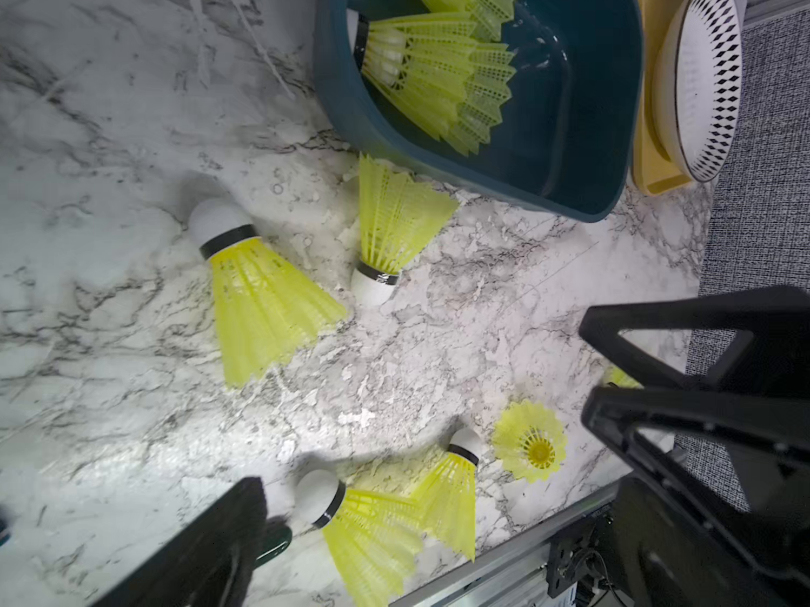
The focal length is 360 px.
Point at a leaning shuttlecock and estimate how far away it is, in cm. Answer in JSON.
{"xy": [392, 222], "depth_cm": 19.6}
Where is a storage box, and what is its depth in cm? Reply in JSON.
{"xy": [594, 126], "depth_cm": 30.4}
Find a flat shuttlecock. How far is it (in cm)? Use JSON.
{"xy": [269, 312], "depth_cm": 15.7}
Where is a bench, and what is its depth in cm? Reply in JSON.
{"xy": [72, 184], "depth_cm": 14.9}
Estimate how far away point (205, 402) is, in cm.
18.8
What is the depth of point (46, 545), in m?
0.158
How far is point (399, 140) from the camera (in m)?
0.165
